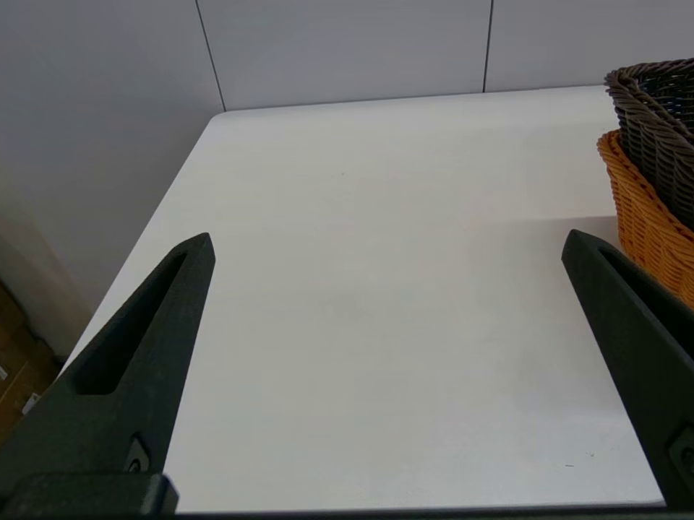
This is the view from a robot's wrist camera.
How much distance separates the camera from the spot at pixel 49,94? I need it in mm. Answer in a sentence. The spot at pixel 49,94 lies at roughly 727mm from the camera.
How much further away from here is the spot at pixel 422,149 than the spot at pixel 563,278? I need it in mm. Answer in a sentence. With the spot at pixel 563,278 set to zero depth, the spot at pixel 422,149 sits at 196mm.
How far do you reckon the spot at pixel 422,149 is from the spot at pixel 294,110? I need it in mm. Answer in a sentence. A string stretched from the spot at pixel 422,149 to the spot at pixel 294,110 would measure 231mm.
From this vantage point, how far off is the spot at pixel 410,107? I need it in mm. Answer in a sentence. The distance between the lens and the spot at pixel 410,107 is 696mm.
Please determine how far apart the spot at pixel 193,423 and the spot at pixel 49,94 are. I need it in mm. Answer in a sentence. Measured point to point, the spot at pixel 193,423 and the spot at pixel 49,94 are 652mm apart.
Give the depth of the spot at pixel 294,110 relative to the camera. I need it in mm. Answer in a sentence. The distance from the camera to the spot at pixel 294,110 is 715mm.
Tell me the distance from the viewpoint to the spot at pixel 193,423. I need it in mm. Answer in a sentence. Measured from the camera, the spot at pixel 193,423 is 317mm away.
Find the distance between the spot at pixel 659,32 and the spot at pixel 563,278. I need it in mm. Answer in a sentence. The real-world distance between the spot at pixel 659,32 and the spot at pixel 563,278 is approximately 517mm.
